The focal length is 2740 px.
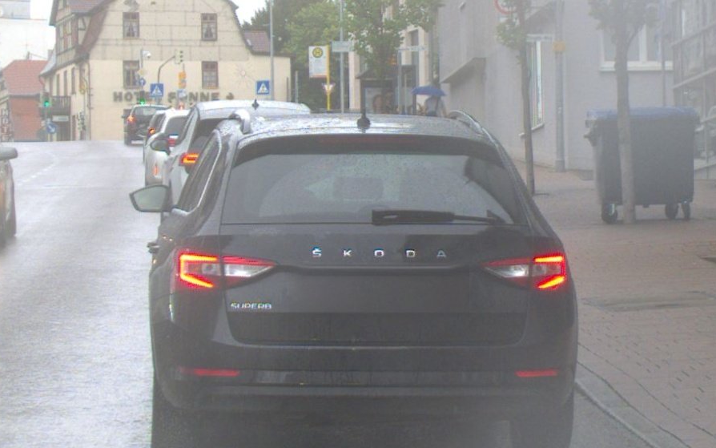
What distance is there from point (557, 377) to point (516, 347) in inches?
7.9

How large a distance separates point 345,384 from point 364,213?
655mm

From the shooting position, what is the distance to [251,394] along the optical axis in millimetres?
10431

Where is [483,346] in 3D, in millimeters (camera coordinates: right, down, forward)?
(482, 468, 10620)

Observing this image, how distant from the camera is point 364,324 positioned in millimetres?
10449

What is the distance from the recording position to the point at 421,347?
10498 millimetres

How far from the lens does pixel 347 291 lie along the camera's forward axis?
34.3 ft

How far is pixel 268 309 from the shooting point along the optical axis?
10.5 m

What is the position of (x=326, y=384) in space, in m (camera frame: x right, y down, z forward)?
(-0.12, 0.60, 10.40)

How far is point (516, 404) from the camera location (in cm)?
1049

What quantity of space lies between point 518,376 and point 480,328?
0.24 m

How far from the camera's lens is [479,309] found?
34.0 feet

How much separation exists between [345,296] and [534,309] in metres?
0.73

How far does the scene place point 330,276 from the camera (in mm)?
10483

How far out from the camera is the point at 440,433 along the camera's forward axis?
1065cm

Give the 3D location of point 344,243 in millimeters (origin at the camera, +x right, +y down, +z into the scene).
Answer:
(-49, 73, 10464)

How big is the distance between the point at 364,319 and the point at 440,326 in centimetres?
30

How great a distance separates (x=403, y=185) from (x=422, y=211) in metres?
0.14
